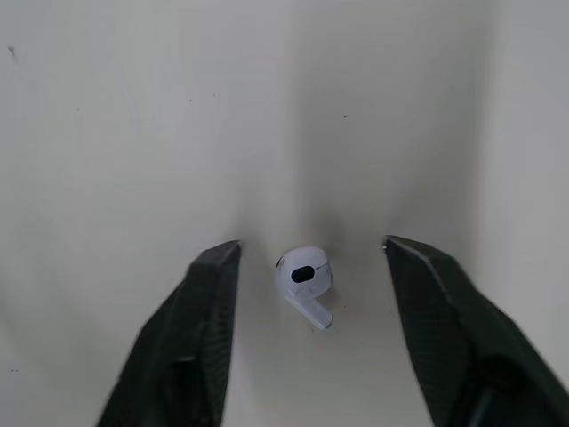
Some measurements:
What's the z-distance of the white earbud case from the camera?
I can't find the white earbud case in this picture.
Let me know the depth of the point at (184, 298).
approximately 7.0 cm
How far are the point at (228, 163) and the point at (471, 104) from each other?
approximately 6.6 cm
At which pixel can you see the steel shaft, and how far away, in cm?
I can't spot any steel shaft.
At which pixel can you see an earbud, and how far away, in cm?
(304, 283), 10.1 cm
